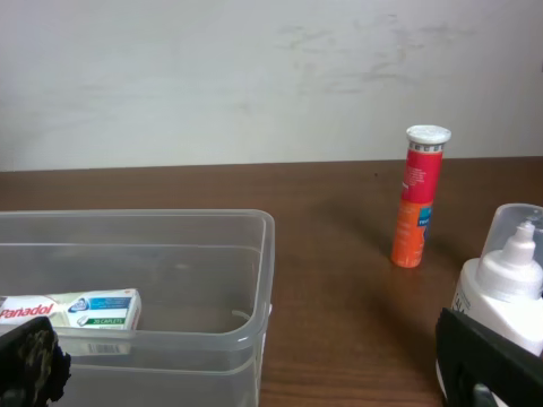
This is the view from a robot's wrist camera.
<question>Should the robot shift its gripper right or left to make more space between the gripper and the container at <98, 217>?</question>
<answer>right</answer>
<question>what's the camera-frame offset from the tube at <419, 197> to the container at <98, 217> (left/right, up/down, forward/back)?</question>
<answer>284 millimeters left, then 18 millimeters down, then 15 millimeters back</answer>
